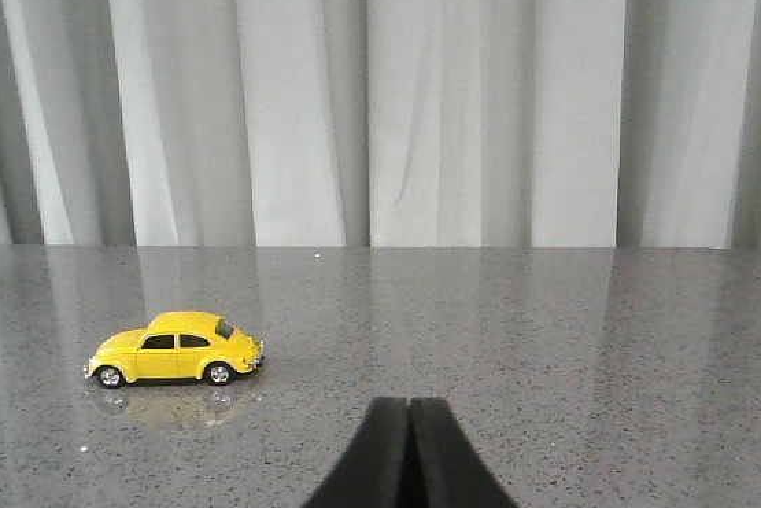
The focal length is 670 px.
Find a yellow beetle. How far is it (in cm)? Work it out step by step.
Location: (185, 343)
Endpoints: (97, 350), (262, 347)
Size in the image = √((262 - 97)² + (350 - 347)²) = 165 px
Real size ≈ 10.4 cm
Distance = focal length · real size / size in the image = 670 · 10.4 / 165 = 42.2 cm
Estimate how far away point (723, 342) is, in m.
0.51
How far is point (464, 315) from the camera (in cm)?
55.9
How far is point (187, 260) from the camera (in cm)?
71.6
